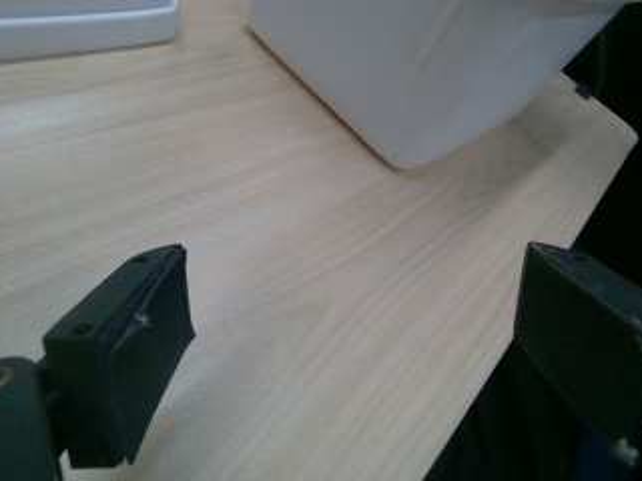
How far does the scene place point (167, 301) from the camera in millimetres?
90

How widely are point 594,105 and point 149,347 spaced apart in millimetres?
649

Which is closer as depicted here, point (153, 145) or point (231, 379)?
point (231, 379)

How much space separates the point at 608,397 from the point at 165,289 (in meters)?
0.084

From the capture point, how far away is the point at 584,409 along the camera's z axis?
0.080 meters

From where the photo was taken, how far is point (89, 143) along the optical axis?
21.0 centimetres

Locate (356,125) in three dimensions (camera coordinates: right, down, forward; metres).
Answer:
(0.023, -0.078, 0.293)

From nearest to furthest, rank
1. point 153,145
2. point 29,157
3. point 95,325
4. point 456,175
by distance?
point 95,325 < point 29,157 < point 153,145 < point 456,175

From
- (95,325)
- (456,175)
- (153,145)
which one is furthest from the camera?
(456,175)

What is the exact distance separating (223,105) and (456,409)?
0.213 meters

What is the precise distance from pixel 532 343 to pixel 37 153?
0.694ft

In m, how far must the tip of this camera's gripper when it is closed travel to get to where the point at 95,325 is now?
0.063

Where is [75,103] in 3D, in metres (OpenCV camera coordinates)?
(-0.127, -0.071, 0.221)

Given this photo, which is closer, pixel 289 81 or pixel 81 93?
pixel 81 93

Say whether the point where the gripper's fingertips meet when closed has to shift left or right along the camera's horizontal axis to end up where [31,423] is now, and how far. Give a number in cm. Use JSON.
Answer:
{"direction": "left", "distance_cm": 4.5}

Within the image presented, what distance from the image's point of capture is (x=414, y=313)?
8.83 inches

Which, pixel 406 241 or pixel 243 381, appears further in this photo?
pixel 406 241

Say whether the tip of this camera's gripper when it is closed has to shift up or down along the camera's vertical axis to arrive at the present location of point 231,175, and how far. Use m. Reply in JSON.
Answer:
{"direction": "up", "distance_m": 0.043}

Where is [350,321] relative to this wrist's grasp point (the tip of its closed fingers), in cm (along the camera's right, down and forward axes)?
(0.7, 3.1, 9.2)

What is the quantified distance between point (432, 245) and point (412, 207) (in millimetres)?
29

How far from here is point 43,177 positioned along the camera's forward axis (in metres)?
0.189

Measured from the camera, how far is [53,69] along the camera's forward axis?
0.753 feet

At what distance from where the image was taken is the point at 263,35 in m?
0.316

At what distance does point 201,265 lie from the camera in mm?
193

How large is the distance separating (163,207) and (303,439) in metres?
0.121

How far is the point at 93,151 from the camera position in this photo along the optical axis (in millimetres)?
208

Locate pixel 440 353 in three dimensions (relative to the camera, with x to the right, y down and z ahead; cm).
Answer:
(5.8, 5.5, 21.2)
